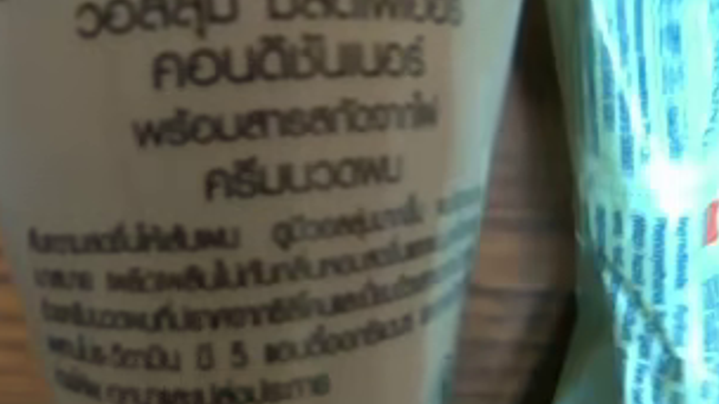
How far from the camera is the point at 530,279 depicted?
0.138m

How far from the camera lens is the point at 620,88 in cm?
11.6

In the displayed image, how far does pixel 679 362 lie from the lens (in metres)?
0.127

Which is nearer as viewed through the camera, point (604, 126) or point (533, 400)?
point (604, 126)

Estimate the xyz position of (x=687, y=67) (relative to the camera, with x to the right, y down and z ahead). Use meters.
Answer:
(0.046, -0.019, 0.115)

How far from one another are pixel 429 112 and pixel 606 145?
6.7cm

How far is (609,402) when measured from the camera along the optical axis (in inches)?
5.25

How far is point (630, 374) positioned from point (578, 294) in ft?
0.049

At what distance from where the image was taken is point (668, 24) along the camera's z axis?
114mm

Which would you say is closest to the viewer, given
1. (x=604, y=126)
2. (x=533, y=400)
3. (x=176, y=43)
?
(x=176, y=43)

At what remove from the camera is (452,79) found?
63mm

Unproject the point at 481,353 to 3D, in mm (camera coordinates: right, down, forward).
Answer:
(21, 27, 144)

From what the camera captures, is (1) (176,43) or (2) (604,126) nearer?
(1) (176,43)

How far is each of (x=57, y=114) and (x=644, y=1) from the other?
8.9 centimetres

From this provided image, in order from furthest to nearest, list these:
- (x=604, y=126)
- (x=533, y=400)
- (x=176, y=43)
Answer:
(x=533, y=400) → (x=604, y=126) → (x=176, y=43)

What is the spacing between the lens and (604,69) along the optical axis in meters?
0.116

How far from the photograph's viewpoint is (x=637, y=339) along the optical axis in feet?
0.418

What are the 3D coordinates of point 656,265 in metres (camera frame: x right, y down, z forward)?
(0.044, 0.010, 0.123)

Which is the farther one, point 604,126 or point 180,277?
point 604,126

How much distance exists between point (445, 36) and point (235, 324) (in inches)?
1.09

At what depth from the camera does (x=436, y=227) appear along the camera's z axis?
0.064 meters
